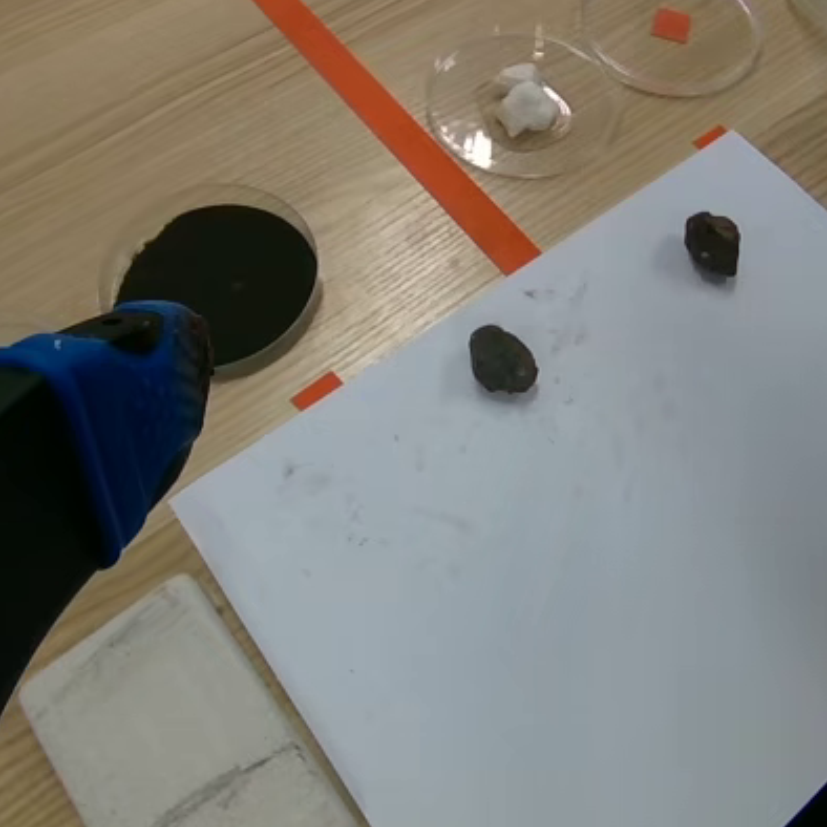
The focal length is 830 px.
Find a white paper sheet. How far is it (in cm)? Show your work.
Location: (592, 588)
Edges: (477, 301), (805, 801)
Span in pixels = √((805 - 477)² + (801 - 301)²) = 598 px
Real span ≈ 21.1 cm
Distance from the camera = focal length × real span / span in pixels = 830 × 21.1 / 598 = 29.3 cm
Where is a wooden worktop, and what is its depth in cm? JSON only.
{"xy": [7, 82], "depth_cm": 39.6}
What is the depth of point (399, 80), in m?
0.402
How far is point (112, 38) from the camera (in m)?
0.411
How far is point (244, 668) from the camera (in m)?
0.262
